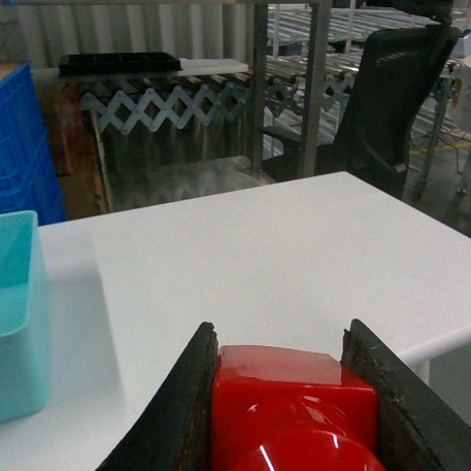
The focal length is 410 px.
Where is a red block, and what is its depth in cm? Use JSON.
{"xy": [292, 416], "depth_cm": 7.1}
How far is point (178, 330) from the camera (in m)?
0.478
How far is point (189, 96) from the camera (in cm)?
166.4
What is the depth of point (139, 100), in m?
1.591
